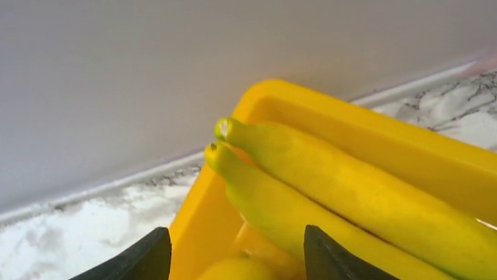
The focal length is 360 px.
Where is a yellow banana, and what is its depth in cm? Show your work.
Location: (376, 200)
Opposite edges: (362, 226), (389, 174)
Size in the image = √((389 − 362)² + (226 − 174)²) = 59 px
Actual size ≈ 3.2 cm
Depth = focal length × actual size ÷ size in the image = 360 × 3.2 ÷ 59 = 19.5 cm
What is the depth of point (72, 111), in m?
0.221
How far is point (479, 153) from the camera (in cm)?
15.7
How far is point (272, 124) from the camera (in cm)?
20.3
